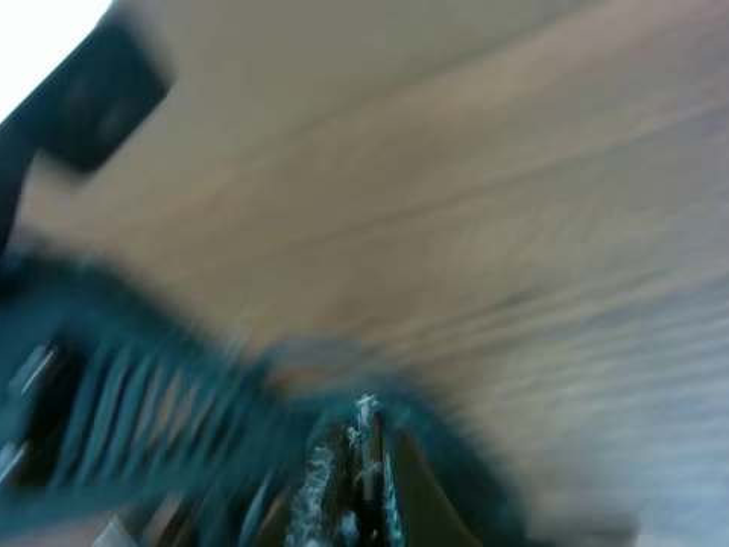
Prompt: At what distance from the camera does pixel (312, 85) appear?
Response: 0.491 m

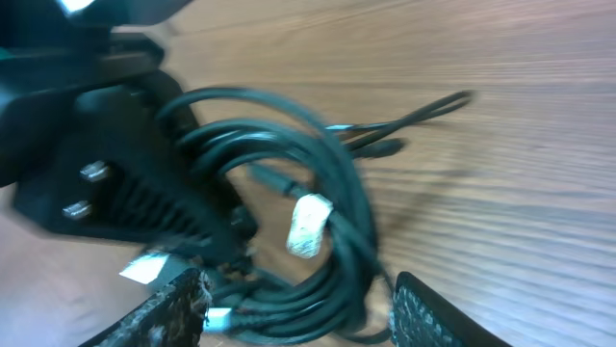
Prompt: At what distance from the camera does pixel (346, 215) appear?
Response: 0.110 m

